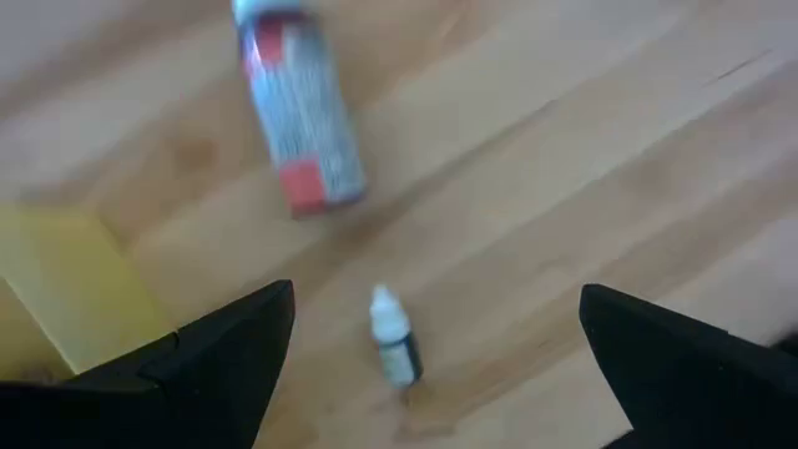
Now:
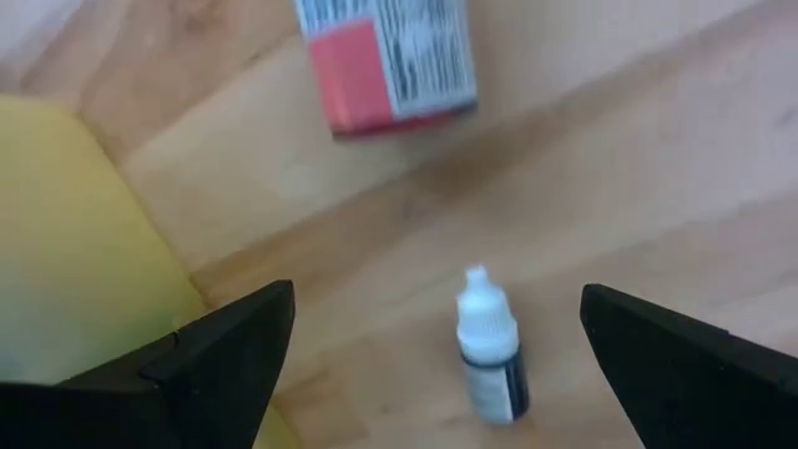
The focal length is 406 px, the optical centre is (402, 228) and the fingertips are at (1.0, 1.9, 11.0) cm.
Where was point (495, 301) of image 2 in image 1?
[393, 302]
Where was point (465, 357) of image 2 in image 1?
[378, 344]
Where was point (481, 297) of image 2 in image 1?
[384, 300]
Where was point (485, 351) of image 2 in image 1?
[391, 333]
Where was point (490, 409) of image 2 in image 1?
[398, 374]
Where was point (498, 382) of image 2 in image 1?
[401, 353]
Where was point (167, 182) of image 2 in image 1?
[162, 257]
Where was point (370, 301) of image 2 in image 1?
[312, 323]
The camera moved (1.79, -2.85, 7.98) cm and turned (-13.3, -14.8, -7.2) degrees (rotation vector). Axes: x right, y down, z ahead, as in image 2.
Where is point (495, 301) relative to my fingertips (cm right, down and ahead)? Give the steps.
Match in image 1: (393, 302)
Lens distortion: small
Corrected for the turn = (393, 302) rotated by (13.3, 14.8, 7.2) degrees = (496, 212)
Parallax in y = 212 - 301 = -89 px
Pixels from centre = 212 - 228 = -16 px
Depth = (focal length · move down - pixels from centre · move ahead) / parallax = (406 · (-2.85) - (-16) · 7.98) / (-89) = (-1157.1 - (-127.68)) / (-89) = -1029.42 / (-89) = 11.6 cm
Right of the camera = (x - centre x) · depth / focal length = (495 - 402) · 11.6 / 406 = 2.7 cm
Down from the camera = (y - centre y) · depth / focal length = (301 - 228) · 11.6 / 406 = 2.1 cm
Offset = (right, down, depth) - fingertips = (2.7, 2.1, 11.6) - (1.0, 1.9, 11.0) = (1.7, 0.2, 0.6) cm
Is that point where the fingertips would close? maybe
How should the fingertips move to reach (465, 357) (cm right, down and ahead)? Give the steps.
Match in image 1: (378, 344)
Lens distortion: small
Corrected for the turn = (378, 344) rotated by (13.3, 14.8, 7.2) degrees = (475, 250)
Parallax in y = 250 - 357 = -107 px
Pixels from centre = 250 - 228 = 22 px
Depth = (focal length · move down - pixels from centre · move ahead) / parallax = (406 · (-2.85) - 22 · 7.98) / (-107) = (-1157.1 - 175.56) / (-107) = -1332.66 / (-107) = 12.5 cm
Right of the camera = (x - centre x) · depth / focal length = (465 - 402) · 12.5 / 406 = 1.9 cm
Down from the camera = (y - centre y) · depth / focal length = (357 - 228) · 12.5 / 406 = 4.0 cm
Offset = (right, down, depth) - fingertips = (1.9, 4.0, 12.5) - (1.0, 1.9, 11.0) = (0.9, 2.1, 1.5) cm
Is that point where the fingertips would close? no
